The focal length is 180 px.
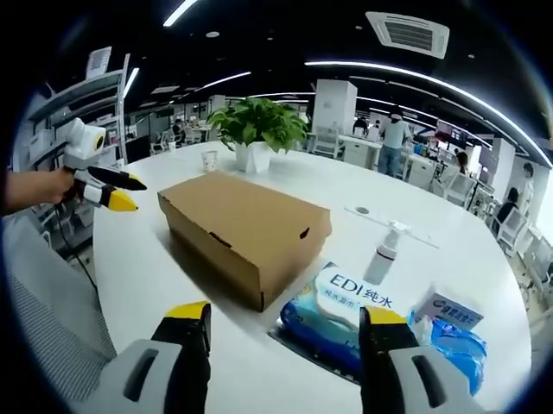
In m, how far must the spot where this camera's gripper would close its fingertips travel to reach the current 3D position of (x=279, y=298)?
0.119

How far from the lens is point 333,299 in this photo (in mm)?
164

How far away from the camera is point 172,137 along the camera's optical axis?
429.1 centimetres

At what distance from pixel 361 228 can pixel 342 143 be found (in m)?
3.065

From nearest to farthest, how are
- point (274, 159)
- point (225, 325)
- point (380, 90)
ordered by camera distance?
point (225, 325)
point (274, 159)
point (380, 90)

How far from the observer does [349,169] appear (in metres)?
0.879

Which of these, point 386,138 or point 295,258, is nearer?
point 295,258

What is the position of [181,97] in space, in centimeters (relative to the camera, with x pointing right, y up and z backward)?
(-373.9, 445.6, -460.0)

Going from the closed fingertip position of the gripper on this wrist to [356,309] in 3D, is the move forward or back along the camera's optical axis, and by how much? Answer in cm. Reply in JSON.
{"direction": "forward", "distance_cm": 2.3}

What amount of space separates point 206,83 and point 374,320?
6.690m

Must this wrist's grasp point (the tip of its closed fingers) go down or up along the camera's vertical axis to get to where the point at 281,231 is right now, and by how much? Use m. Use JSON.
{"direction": "up", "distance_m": 0.044}

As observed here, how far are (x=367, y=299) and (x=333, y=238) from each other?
0.209 meters

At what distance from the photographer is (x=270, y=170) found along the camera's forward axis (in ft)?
2.435

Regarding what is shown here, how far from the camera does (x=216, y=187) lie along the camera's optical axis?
1.045ft

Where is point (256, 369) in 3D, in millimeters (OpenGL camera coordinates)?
(-32, -159, -147)

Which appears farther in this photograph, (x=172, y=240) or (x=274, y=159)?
(x=274, y=159)

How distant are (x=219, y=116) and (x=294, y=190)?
40.6cm

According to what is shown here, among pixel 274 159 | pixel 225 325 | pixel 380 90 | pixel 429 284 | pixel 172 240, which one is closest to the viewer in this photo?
pixel 225 325

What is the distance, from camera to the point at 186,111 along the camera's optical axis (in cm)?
498.1

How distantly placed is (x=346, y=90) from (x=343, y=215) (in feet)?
17.809

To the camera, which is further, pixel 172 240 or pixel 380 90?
pixel 380 90

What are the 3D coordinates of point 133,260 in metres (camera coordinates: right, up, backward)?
(-0.291, -0.073, -0.254)

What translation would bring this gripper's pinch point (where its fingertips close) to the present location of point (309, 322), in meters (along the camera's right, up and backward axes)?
(0.013, -0.044, -0.033)

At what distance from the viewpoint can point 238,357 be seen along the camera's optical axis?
158mm

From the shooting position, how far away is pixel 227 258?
0.643 ft

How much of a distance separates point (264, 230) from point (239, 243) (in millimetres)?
36

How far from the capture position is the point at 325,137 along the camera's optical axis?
3.060 metres
